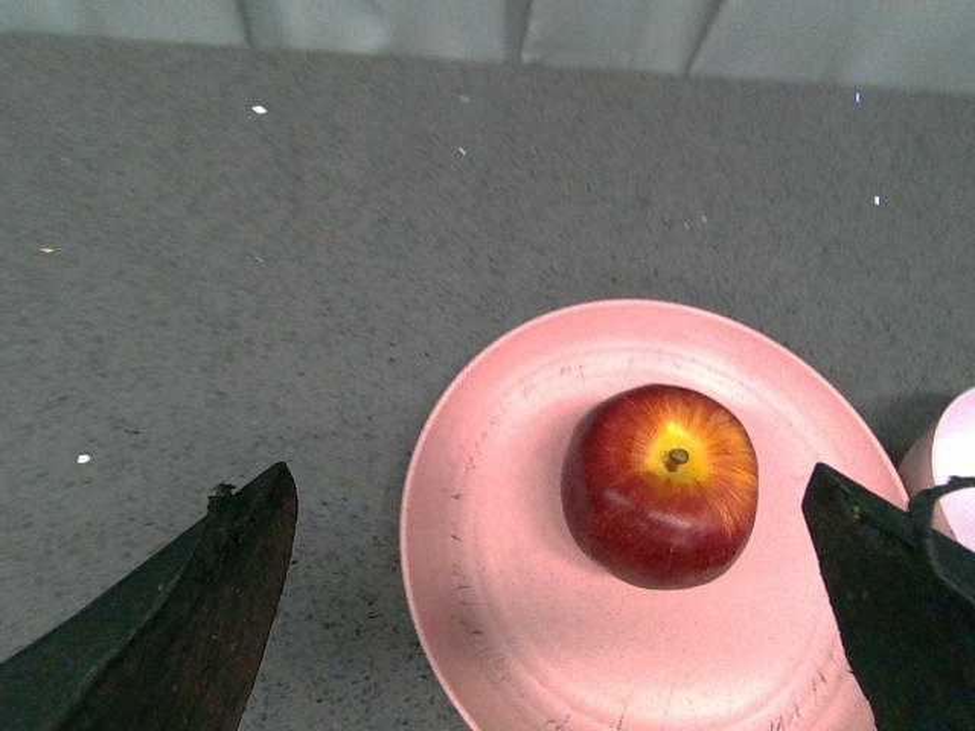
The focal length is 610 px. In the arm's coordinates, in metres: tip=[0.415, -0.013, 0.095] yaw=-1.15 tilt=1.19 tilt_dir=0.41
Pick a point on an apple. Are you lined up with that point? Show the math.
Apple: pixel (661, 463)
Going straight down, the gripper lands at: (493, 690)
Error right in the picture ≈ 0.057 m
Error up in the picture ≈ 0.063 m
Picture right, in the arm's axes = (cos(yaw), sin(yaw)) = (cos(-1.15), sin(-1.15)) = (0.408, -0.913)
Picture up, in the arm's axes = (-sin(yaw), cos(yaw)) = (0.913, 0.408)
Move = error right · picture right + error up · picture up = 0.057 · (0.408, -0.913) + 0.063 · (0.913, 0.408) = (0.081, -0.026) m
Goal = tip + move = (0.415, -0.013) + (0.081, -0.026) = (0.496, -0.039) m
Length of the move = √(0.081² + (-0.026)²) = 0.085 m
Lined up (within 0.02 m)? 0.085 ≥ 0.02, so no
